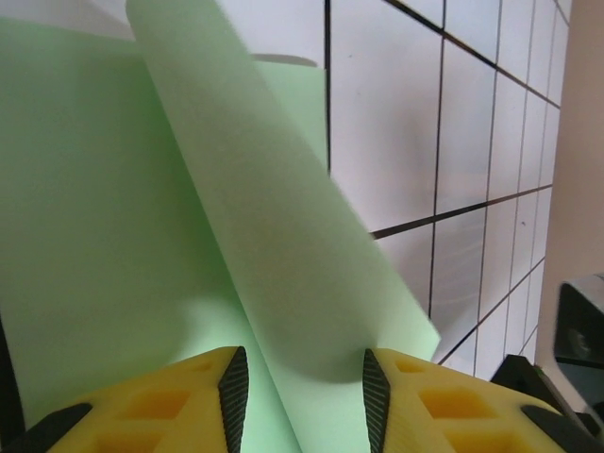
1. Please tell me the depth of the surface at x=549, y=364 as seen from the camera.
60.2 cm
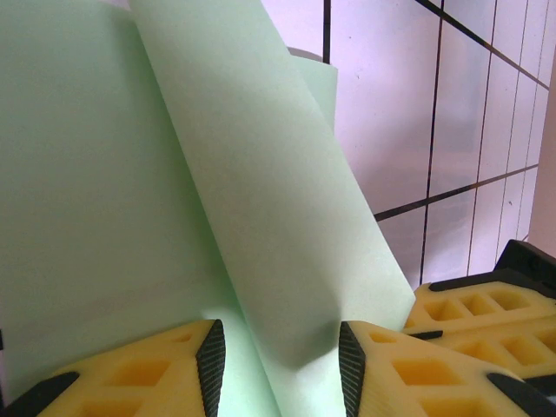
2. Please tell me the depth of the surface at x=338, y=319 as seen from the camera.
10.5 cm
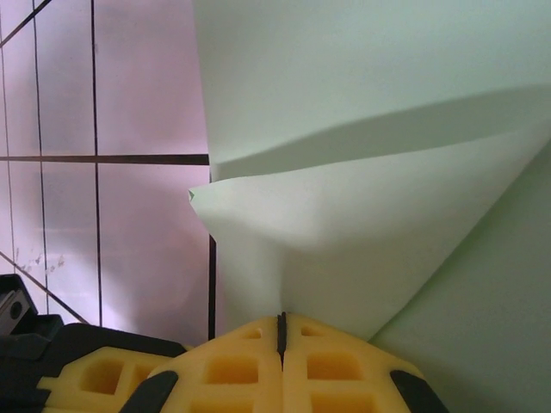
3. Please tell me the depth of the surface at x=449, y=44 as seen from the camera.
6.7 cm
